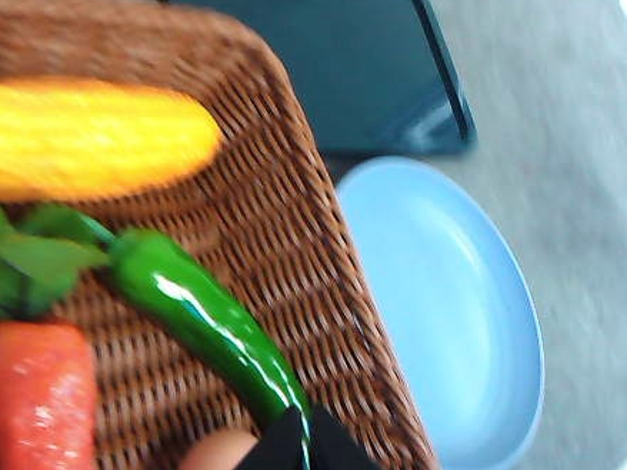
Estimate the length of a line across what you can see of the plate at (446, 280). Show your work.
True size ≈ 21.0 cm
Opposite edges: (398, 157), (515, 461)
Apparent size = √((515 - 398)² + (461 - 157)²) = 326 px
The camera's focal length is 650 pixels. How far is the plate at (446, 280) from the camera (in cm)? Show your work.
Depth = focal length · true size / apparent size = 650 · 21.0 / 326 = 41.9 cm
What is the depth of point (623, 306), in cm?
62.1
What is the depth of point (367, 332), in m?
0.298
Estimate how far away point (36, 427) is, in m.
0.209
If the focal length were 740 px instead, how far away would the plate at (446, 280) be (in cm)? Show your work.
Depth = focal length · true size / apparent size = 740 · 21.0 / 326 = 47.7 cm
